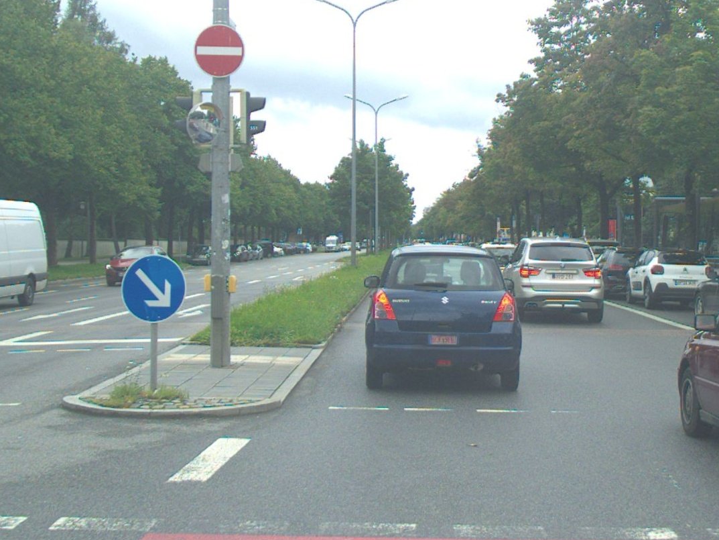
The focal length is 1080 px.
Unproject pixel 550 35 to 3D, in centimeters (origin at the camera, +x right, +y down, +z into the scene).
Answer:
(861, -1006, 4806)

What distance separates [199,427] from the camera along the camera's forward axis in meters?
9.14

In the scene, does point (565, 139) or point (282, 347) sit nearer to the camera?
point (282, 347)

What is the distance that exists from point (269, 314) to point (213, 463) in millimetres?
9355

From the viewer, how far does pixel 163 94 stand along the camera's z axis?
79840mm

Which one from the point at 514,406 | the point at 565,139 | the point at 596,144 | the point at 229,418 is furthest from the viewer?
the point at 565,139

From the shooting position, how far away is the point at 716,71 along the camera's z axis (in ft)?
82.4

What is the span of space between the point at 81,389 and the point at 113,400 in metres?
1.70

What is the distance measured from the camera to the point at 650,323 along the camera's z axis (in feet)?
70.5

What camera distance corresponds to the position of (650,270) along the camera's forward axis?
26.5 meters

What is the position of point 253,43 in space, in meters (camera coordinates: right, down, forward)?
(-1.23, -2.53, 12.74)

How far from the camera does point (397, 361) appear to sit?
35.4 ft

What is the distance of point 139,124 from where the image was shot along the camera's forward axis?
58.8 meters

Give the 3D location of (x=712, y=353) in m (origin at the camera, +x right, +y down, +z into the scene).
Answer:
(2.78, 0.63, 8.36)

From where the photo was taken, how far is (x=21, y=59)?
141ft

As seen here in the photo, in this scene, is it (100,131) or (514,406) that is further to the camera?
(100,131)

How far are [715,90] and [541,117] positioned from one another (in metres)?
20.8

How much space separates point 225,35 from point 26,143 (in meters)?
31.4

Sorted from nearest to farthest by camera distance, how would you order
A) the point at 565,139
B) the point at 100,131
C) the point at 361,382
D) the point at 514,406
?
the point at 514,406, the point at 361,382, the point at 565,139, the point at 100,131

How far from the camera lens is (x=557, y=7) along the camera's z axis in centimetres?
4807

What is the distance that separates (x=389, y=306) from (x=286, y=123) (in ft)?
9.44

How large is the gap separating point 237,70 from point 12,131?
3352cm

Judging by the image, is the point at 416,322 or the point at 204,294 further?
the point at 416,322
